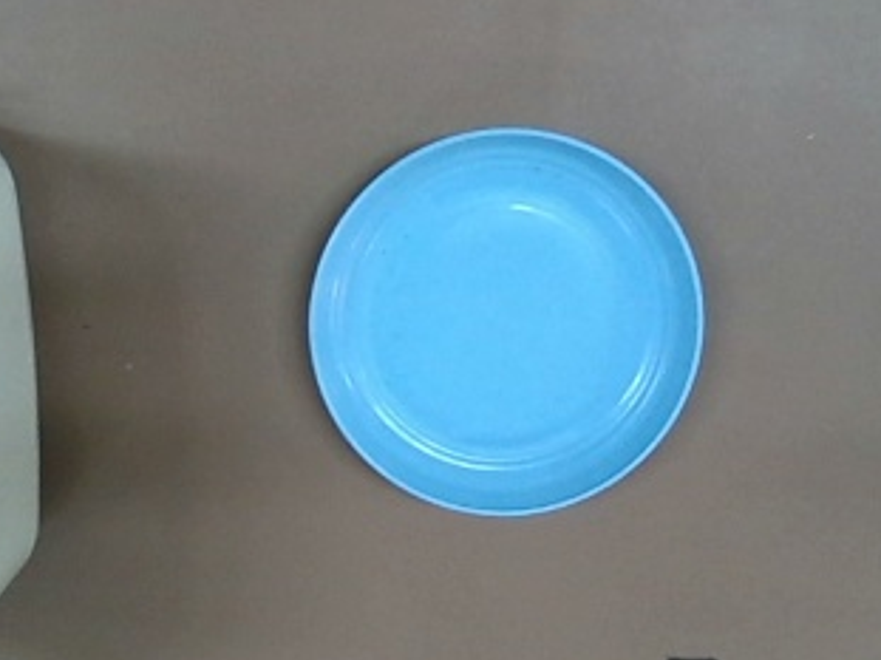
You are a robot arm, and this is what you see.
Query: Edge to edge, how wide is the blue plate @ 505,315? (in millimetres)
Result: Something like 200 mm.
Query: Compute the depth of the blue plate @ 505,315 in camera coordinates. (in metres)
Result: I'd say 0.568 m.
